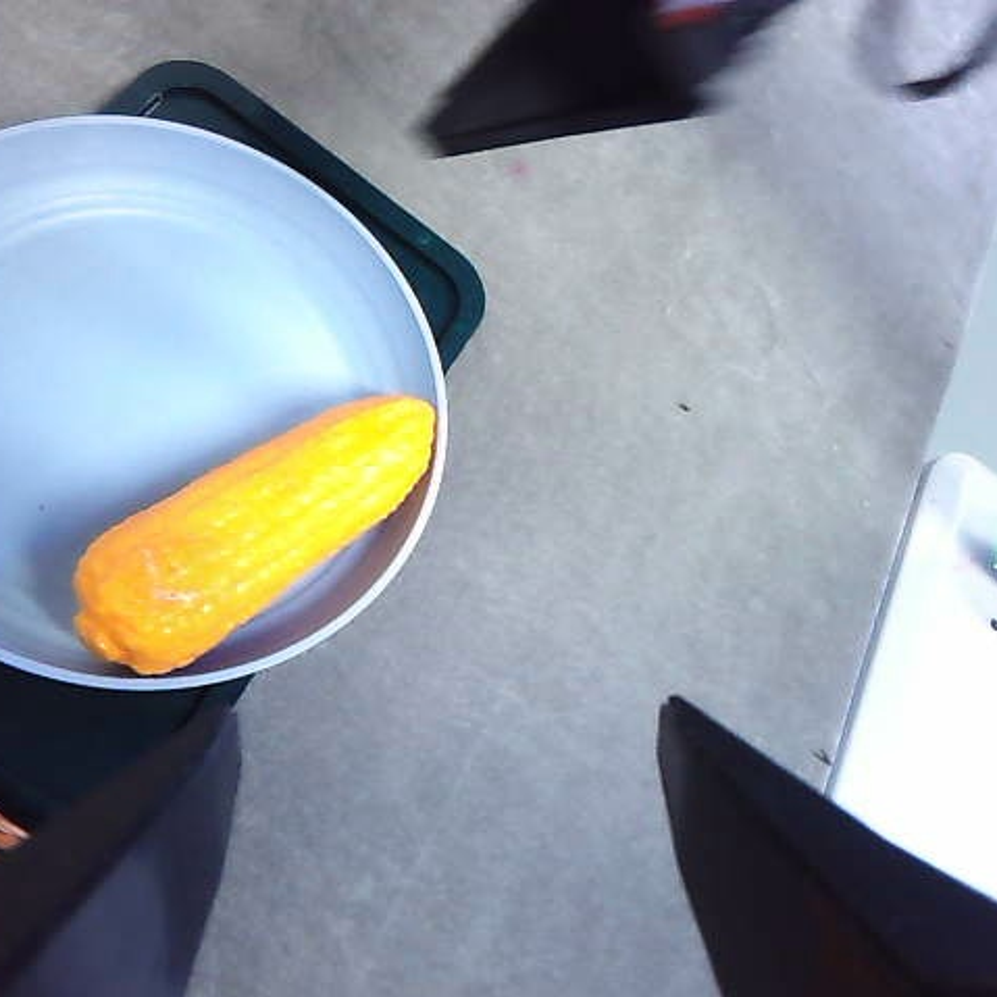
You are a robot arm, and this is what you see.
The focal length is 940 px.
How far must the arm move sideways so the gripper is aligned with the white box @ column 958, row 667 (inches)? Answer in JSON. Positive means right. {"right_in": 9.3}
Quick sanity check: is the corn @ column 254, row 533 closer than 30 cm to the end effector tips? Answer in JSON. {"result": true}
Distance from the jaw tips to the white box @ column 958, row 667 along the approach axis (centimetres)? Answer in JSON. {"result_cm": 28.6}
